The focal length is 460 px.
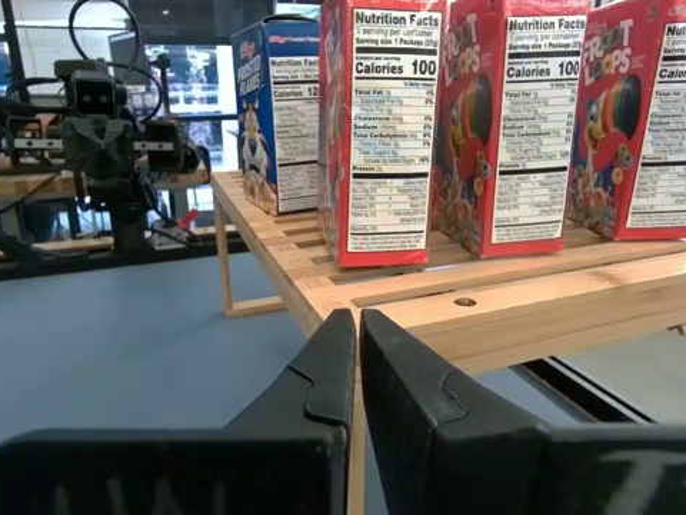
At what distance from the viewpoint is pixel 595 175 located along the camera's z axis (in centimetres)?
27.3

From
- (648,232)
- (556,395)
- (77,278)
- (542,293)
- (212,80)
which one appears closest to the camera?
(542,293)

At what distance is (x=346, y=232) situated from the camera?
213 millimetres

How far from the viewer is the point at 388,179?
0.695ft

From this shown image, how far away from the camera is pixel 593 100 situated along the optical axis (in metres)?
0.268

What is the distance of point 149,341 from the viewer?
52.6cm

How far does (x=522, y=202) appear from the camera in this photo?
227 mm

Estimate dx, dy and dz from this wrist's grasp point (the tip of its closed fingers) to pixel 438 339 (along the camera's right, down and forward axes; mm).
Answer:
(28, 10, 50)

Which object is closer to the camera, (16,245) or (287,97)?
(287,97)

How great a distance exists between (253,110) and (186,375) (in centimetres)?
27.8

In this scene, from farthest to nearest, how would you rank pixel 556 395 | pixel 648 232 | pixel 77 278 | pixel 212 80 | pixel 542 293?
pixel 212 80, pixel 77 278, pixel 556 395, pixel 648 232, pixel 542 293

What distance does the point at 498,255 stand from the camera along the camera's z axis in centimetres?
23.2

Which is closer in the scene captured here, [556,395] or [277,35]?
[277,35]

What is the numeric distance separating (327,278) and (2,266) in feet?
2.548

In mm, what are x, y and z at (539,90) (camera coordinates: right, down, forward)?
(88, -75, 212)

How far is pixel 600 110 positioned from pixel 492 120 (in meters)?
0.092

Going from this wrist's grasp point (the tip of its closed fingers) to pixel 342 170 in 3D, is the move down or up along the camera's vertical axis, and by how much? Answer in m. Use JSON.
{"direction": "up", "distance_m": 0.056}

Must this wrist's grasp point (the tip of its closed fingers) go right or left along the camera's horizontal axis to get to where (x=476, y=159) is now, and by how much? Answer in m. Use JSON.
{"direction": "right", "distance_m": 0.060}

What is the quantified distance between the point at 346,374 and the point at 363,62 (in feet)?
0.523

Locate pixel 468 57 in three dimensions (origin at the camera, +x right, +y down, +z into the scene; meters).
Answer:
(0.061, -0.098, 0.229)

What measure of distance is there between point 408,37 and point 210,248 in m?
0.673

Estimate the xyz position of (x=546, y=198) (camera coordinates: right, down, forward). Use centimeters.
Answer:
(9.8, -2.9, 22.9)

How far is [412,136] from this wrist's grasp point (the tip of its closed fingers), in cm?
12.6

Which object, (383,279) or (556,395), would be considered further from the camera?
(556,395)

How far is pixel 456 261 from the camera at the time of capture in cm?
23.0

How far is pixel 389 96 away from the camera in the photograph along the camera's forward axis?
0.203 metres

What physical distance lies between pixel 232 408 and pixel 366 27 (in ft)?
1.089
